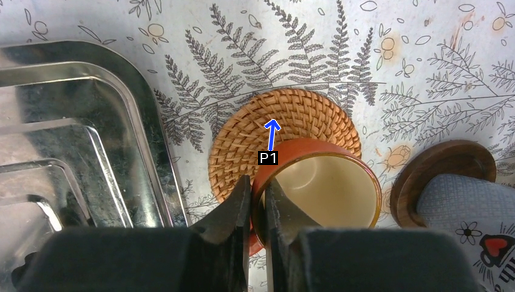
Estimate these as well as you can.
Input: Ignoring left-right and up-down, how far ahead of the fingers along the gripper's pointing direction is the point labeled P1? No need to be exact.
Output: About 0.04 meters.
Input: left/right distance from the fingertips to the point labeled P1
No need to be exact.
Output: Right: 0.01 meters.
